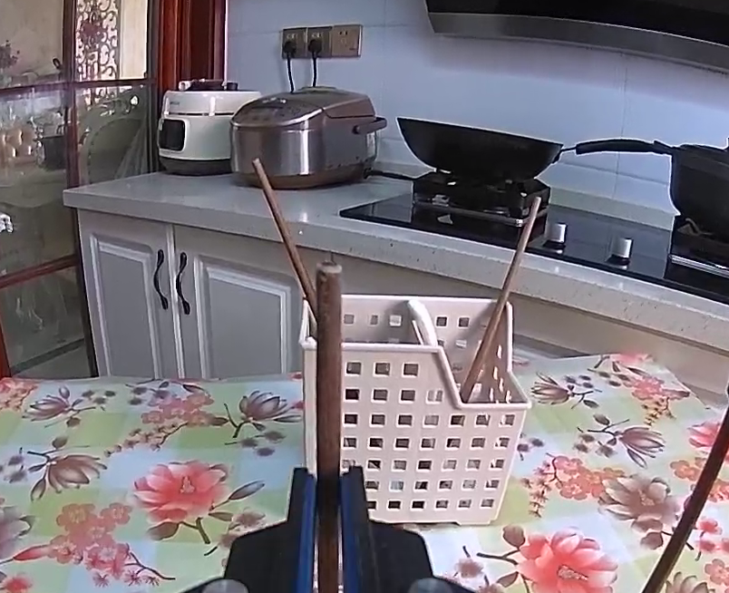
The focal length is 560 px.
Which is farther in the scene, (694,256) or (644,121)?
(644,121)

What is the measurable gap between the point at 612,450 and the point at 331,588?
0.444 metres

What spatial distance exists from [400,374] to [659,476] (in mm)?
296

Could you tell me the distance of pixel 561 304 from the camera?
70.5cm

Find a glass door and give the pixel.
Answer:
[33, 116]

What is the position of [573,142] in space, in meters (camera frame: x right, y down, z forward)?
(0.473, -0.353, 1.175)

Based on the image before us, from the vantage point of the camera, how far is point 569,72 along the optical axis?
113.4 cm

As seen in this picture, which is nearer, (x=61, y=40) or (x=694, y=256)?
(x=694, y=256)

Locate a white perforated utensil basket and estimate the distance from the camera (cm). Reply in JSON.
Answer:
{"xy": [421, 424], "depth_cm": 34.5}

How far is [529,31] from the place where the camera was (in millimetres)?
1068

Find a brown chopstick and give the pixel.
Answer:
[327, 406]

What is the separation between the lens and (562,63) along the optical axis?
1.138m

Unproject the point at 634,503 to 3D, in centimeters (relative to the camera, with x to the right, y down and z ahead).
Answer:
(23.0, 16.8, 40.8)

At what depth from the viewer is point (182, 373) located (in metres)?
1.188

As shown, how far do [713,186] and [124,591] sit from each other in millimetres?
898

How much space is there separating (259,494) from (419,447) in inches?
5.46

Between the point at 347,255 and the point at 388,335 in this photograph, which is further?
the point at 347,255

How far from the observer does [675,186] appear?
0.820 meters

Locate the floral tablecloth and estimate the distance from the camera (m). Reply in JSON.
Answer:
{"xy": [78, 515], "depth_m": 0.357}

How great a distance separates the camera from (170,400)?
1.715 feet

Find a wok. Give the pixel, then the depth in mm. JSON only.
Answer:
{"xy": [475, 148], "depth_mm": 901}

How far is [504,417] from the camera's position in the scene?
352 mm
